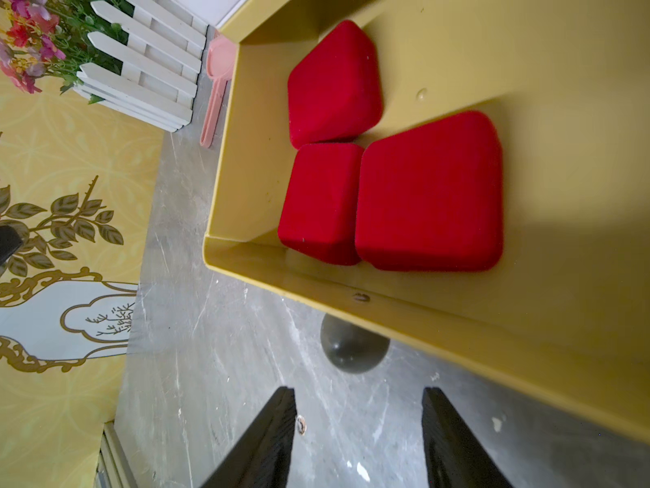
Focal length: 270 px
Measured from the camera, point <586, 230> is 81 millimeters away.
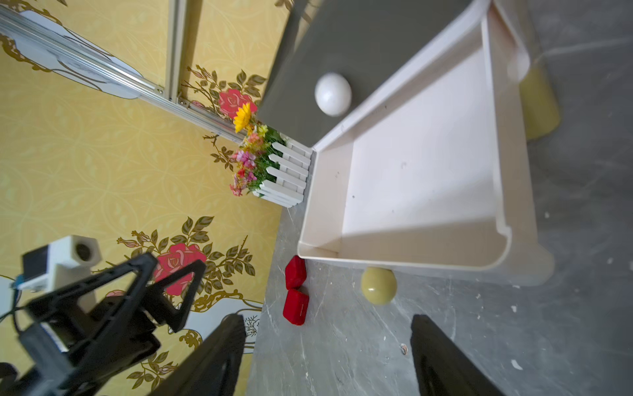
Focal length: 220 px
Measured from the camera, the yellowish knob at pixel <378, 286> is 172 millimeters away.
